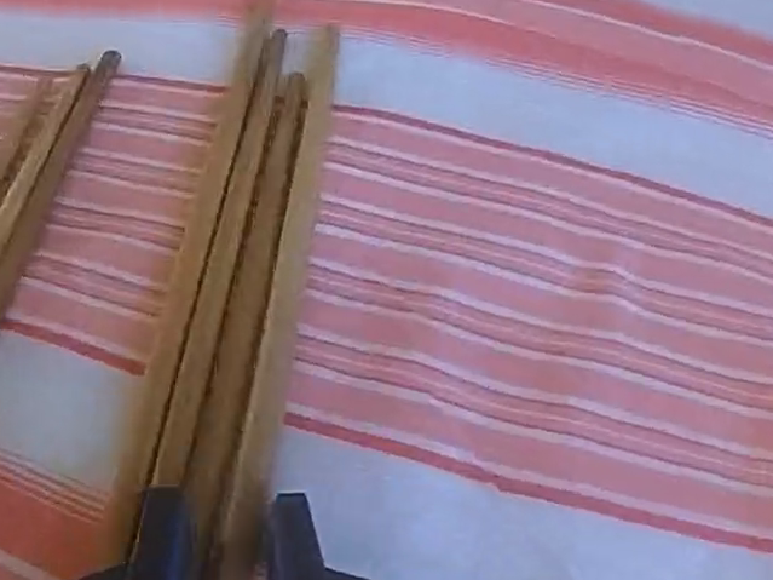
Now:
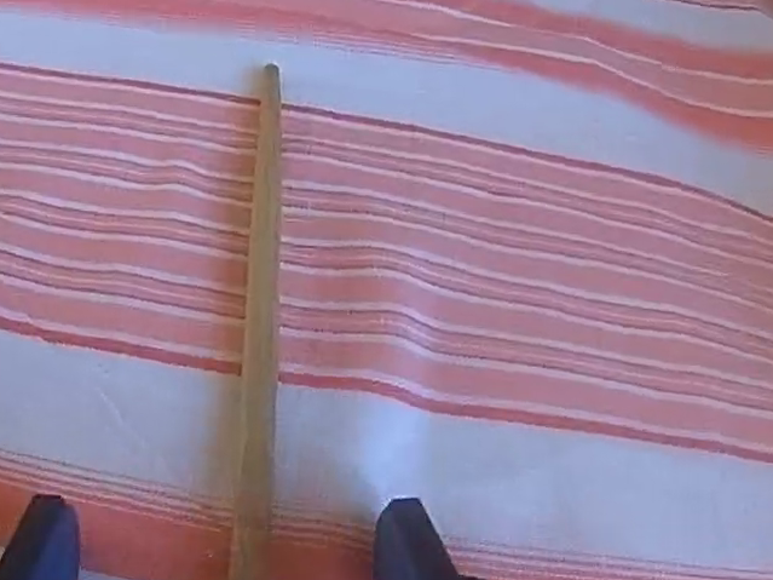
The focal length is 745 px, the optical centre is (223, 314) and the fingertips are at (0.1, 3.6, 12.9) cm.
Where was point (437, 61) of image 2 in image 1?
out of view
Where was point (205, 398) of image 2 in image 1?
[662, 563]
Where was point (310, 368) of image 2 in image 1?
[752, 529]
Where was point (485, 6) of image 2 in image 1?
out of view
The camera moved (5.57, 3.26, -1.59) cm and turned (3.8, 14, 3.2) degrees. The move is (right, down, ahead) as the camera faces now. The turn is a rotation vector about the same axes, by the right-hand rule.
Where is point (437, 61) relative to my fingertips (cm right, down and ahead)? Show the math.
In image 1: out of view, so can't triangulate
Estimated depth ≈ 20.1 cm
Right of the camera ≈ 6.2 cm
Down from the camera ≈ -7.3 cm
From the fingertips = (right, down, depth) - fingertips = (6.2, -7.3, 20.1) - (0.1, 3.6, 12.9) = (6.1, -10.9, 7.2) cm
Between the fingers? no
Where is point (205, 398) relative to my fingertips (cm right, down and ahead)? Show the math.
In image 1: (662, 563)
Lens distortion: too large to triangulate
Estimated depth ≈ 14.0 cm
Right of the camera = (x - centre x) × depth / focal length = (205 - 223) × 14.0 / 745 = -0.3 cm
Down from the camera = (y - centre y) × depth / focal length = (398 - 314) × 14.0 / 745 = 1.6 cm
From the fingertips = (right, down, depth) - fingertips = (-0.3, 1.6, 14.0) - (0.1, 3.6, 12.9) = (-0.4, -2.0, 1.1) cm
Between the fingers? no
